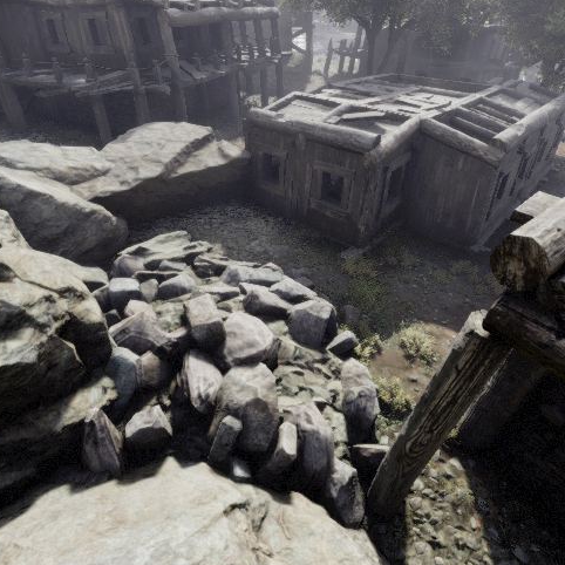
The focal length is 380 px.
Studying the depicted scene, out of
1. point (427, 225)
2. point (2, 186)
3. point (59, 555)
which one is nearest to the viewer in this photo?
point (59, 555)

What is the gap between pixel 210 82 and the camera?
21010 mm

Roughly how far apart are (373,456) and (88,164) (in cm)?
953

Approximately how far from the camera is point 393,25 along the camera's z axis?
2321cm

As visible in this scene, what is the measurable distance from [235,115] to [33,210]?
14.2 metres

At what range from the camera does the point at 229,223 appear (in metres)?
11.6

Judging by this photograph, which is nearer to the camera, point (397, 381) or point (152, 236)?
point (397, 381)

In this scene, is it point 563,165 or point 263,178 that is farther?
point 563,165

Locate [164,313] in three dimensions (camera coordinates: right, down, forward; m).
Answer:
(-2.17, 0.56, 6.92)

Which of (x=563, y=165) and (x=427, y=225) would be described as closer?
(x=427, y=225)

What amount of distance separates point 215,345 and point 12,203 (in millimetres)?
5265

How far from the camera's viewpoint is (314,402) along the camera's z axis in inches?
238

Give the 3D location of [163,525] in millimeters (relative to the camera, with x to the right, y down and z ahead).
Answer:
(-1229, 2509, 3939)

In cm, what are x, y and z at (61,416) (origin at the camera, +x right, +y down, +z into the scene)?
(-282, 171, 484)

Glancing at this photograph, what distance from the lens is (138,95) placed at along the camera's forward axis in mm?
13327

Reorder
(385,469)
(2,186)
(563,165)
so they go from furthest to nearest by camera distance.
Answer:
(563,165), (2,186), (385,469)

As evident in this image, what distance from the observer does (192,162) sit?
36.9ft

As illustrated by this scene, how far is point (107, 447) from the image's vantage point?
15.8 ft

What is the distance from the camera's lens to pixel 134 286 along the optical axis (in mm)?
7419

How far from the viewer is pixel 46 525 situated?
13.4ft

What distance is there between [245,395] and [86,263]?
5699 mm

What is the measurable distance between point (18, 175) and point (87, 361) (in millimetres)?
5473

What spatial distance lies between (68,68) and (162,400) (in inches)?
636
